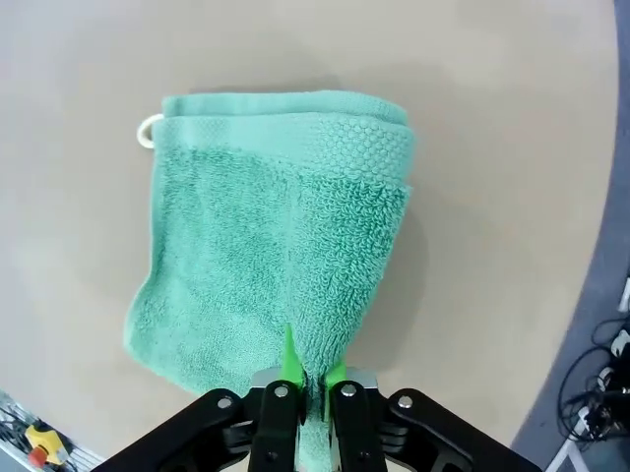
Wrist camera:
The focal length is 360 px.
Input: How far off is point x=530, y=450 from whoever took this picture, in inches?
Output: 47 in
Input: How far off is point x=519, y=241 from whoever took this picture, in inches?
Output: 7 in
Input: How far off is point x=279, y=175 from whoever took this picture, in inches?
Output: 6 in
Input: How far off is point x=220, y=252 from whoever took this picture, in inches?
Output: 7 in
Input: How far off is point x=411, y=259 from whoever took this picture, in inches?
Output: 8 in
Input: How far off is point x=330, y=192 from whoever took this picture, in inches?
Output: 5 in
